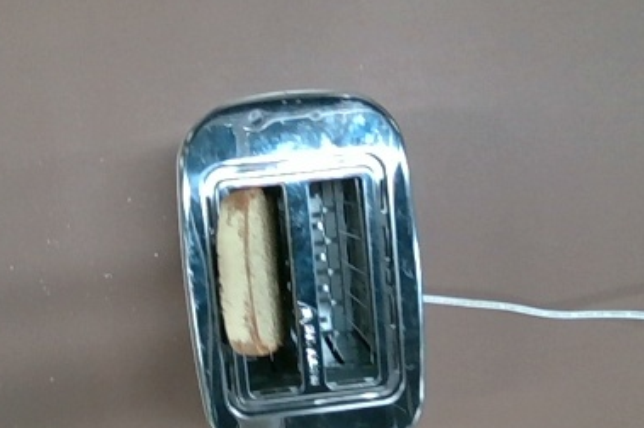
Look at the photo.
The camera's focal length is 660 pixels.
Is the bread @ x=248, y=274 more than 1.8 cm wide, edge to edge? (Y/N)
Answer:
Y
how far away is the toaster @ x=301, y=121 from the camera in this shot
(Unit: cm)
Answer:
41.8 cm.
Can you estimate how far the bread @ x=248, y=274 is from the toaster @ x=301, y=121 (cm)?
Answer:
They're about 10.3 cm apart.
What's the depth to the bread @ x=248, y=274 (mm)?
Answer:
That's 403 mm.
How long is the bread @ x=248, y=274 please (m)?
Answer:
I'd put the bread @ x=248, y=274 at 0.107 m.
